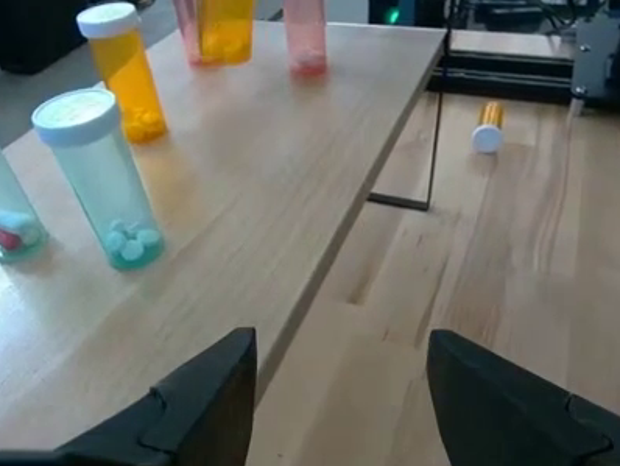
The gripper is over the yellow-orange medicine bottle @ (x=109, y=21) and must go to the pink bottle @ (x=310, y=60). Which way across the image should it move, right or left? Right.
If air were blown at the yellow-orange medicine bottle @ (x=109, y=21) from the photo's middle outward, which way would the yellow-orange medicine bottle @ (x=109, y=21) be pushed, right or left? Left.
